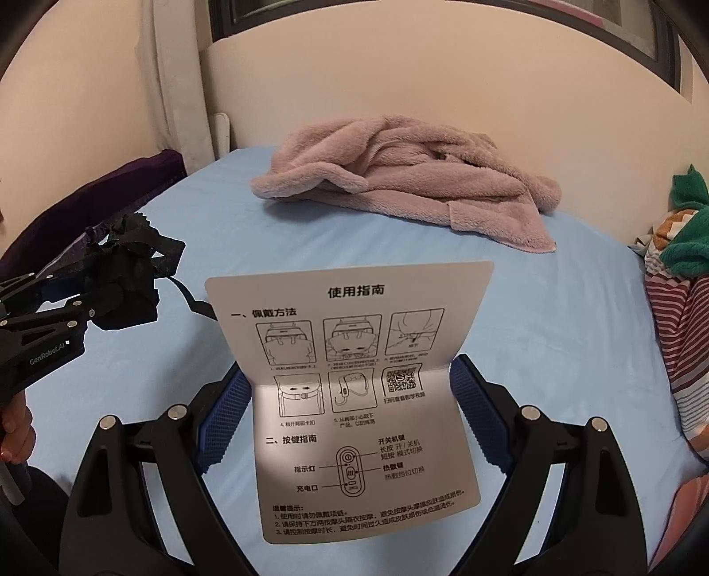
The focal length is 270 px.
Between pixel [182, 152] and pixel [534, 179], the one that comes first in depth is pixel [534, 179].
Pixel [588, 307] lies at roughly 0.33 m from the camera.
As for pixel [312, 498] and pixel [438, 108], the farther away is pixel [438, 108].
Pixel [254, 191] appears at a camera distance of 0.45 m.
In camera coordinates, pixel [326, 392] has a depth of 0.11 m.
The segment joining pixel [534, 179] and pixel [588, 307] has a length of 0.29 m.
